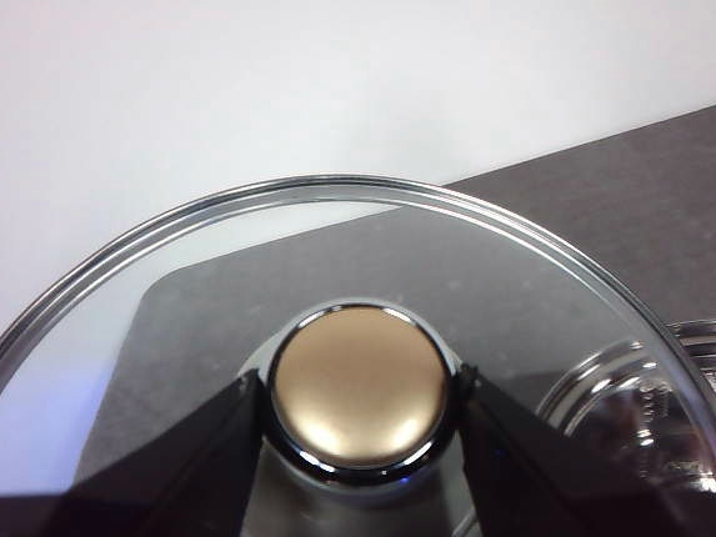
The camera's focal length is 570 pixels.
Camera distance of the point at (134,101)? Approximately 683 mm.
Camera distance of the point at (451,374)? Approximately 120 mm.
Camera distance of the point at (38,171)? Approximately 729 mm.
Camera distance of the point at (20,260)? Approximately 814 mm.
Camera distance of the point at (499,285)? Approximately 630 mm.
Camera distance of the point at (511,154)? Approximately 770 mm.
